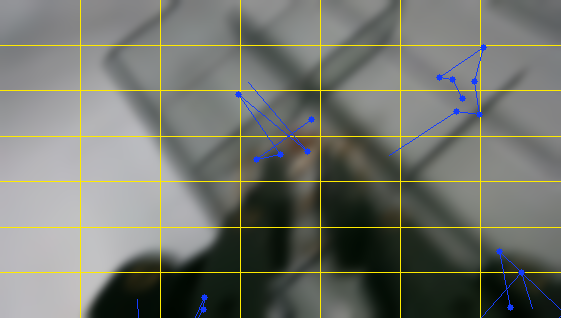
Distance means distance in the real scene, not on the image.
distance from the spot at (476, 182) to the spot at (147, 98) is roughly 17 centimetres
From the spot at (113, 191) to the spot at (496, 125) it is 19 centimetres.
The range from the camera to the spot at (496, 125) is 13 centimetres.
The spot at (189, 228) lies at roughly 14 centimetres from the camera.
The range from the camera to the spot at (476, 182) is 12 centimetres.
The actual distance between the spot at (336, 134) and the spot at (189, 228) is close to 8 centimetres.
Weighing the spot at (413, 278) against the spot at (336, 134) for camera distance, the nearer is the spot at (413, 278).
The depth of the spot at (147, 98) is 17 centimetres.
